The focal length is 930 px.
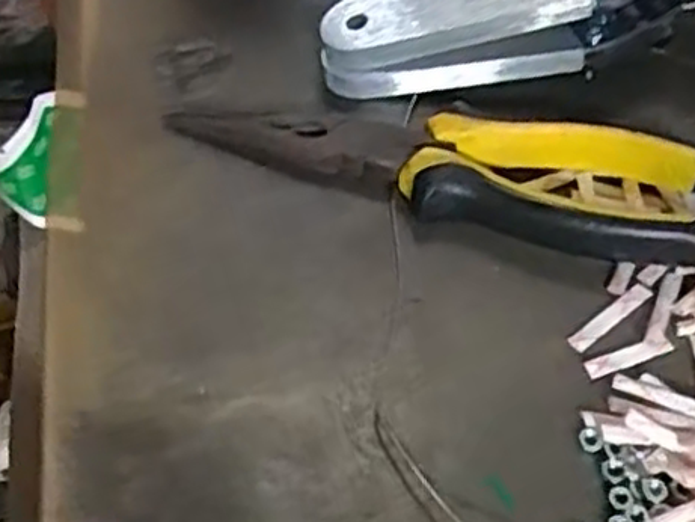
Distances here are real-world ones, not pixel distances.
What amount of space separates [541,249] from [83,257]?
151mm

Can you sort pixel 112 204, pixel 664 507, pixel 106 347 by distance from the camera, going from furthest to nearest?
pixel 112 204, pixel 106 347, pixel 664 507

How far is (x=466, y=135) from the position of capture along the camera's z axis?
31.9 centimetres

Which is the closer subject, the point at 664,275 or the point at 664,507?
the point at 664,507

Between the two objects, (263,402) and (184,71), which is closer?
(263,402)

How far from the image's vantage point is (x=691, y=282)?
0.995 feet

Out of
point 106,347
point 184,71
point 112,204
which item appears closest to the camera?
point 106,347

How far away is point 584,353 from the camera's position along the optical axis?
0.289 meters

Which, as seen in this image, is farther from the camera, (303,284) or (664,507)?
(303,284)

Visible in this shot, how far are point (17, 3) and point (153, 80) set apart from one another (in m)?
1.269

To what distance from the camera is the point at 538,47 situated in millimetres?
341

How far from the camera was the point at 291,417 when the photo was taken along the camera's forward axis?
27.4 cm

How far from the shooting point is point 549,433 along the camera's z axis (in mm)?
274

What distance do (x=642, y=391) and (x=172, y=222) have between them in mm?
160

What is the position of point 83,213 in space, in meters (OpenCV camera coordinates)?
(-0.089, -0.016, 0.316)

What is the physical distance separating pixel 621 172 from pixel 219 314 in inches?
5.85

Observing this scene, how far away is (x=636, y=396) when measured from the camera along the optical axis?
28.0 centimetres

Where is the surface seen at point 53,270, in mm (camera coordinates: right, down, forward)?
(-96, 3, 304)

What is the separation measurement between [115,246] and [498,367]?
130 millimetres

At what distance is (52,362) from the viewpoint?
0.910 ft

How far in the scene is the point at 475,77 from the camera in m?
0.348

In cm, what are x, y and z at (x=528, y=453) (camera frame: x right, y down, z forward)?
(5.3, 5.6, 27.1)

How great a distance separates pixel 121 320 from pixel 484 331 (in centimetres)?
11.3
